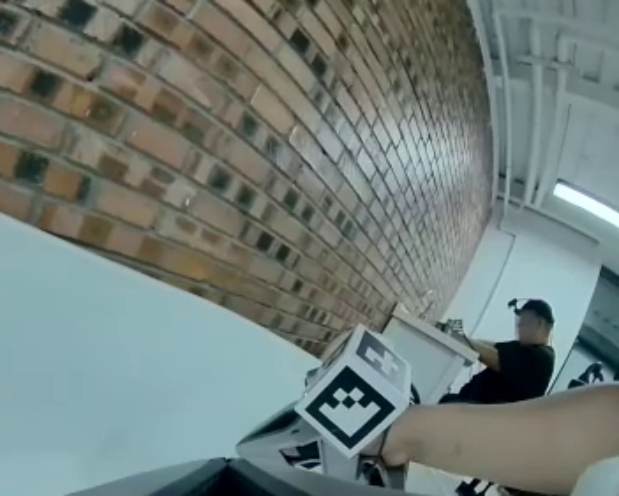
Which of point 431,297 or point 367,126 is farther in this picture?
point 431,297

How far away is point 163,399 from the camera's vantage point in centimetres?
41.7

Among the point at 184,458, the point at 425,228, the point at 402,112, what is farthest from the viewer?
the point at 425,228

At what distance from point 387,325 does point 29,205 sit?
63.88 inches

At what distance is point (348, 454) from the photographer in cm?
18.1

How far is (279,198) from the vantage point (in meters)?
0.644

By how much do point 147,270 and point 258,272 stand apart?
28.6cm

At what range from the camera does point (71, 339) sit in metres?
0.282

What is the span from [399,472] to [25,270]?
20.35 inches

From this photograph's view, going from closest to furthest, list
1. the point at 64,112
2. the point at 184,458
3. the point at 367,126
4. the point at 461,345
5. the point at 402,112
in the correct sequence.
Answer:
the point at 64,112 → the point at 184,458 → the point at 367,126 → the point at 402,112 → the point at 461,345

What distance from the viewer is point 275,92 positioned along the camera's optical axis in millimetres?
551

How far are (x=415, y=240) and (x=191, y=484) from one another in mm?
1468

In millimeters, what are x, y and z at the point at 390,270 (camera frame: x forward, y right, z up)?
(1290, 375, -97)

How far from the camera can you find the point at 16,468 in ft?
0.506

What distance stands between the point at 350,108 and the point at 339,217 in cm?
30.4

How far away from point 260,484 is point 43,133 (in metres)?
0.474

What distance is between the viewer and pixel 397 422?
0.695 feet

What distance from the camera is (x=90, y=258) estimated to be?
0.312 meters

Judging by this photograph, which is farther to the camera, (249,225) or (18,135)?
(249,225)

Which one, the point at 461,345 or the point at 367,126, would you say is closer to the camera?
the point at 367,126

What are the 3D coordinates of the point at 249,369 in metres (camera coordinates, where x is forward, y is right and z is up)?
(0.527, -0.119, -0.261)

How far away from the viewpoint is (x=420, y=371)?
1348mm

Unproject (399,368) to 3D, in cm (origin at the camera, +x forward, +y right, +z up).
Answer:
(22.1, 8.2, -9.7)
